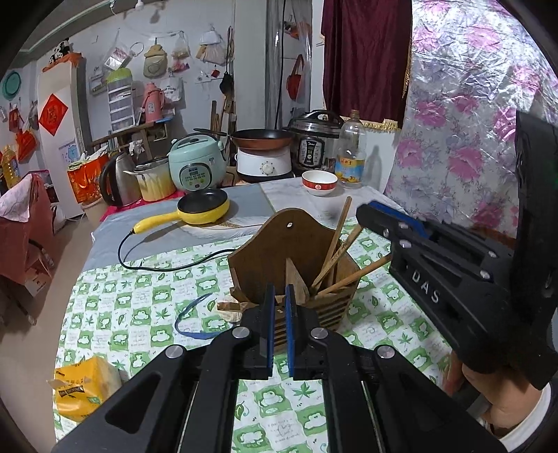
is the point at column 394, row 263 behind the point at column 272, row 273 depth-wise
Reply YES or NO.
NO

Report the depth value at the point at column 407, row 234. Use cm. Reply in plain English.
Seen from the camera, the point at column 407, row 234 lies at a depth of 11cm.

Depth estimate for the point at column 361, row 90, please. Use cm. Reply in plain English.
The distance between the lens and the point at column 361, row 90 is 72cm.

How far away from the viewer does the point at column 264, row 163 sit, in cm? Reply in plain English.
The photo places the point at column 264, row 163 at a depth of 76cm.

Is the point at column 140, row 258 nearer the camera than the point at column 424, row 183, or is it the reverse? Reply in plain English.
The nearer to the camera, of the point at column 140, row 258 and the point at column 424, row 183, is the point at column 140, row 258.

